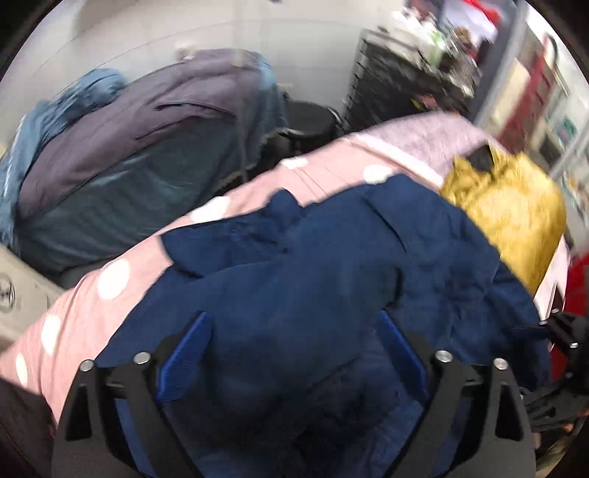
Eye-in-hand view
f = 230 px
> What is the distance between the camera and the polka-dot bed at column 121, row 276, in centimetres?
25.3 centimetres
> Which is nearer in depth, the surface at column 479, row 218 or the surface at column 195, row 173?
the surface at column 479, row 218
> I want the one farther from the camera, the surface at column 187, row 85 or the surface at column 338, row 108.
the surface at column 338, row 108
> Report the depth value at the surface at column 403, row 187. In centimetres, please.
24.9 centimetres
